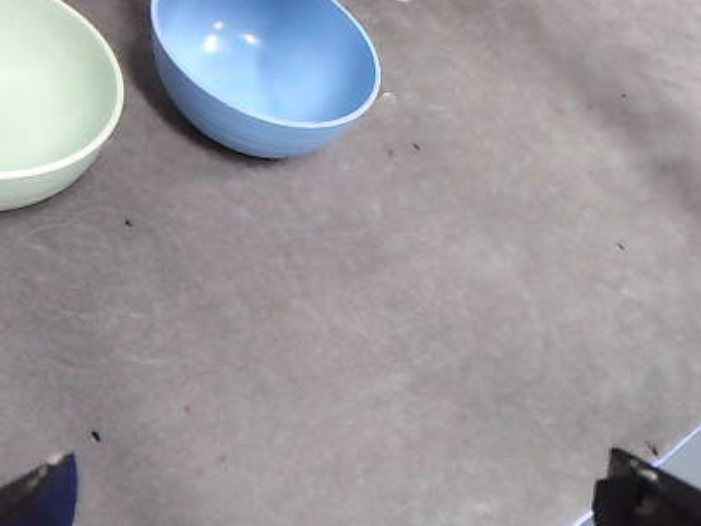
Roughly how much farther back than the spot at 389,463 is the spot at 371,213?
10.2cm
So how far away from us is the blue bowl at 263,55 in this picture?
51.1cm
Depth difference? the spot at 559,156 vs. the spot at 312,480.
23.6cm
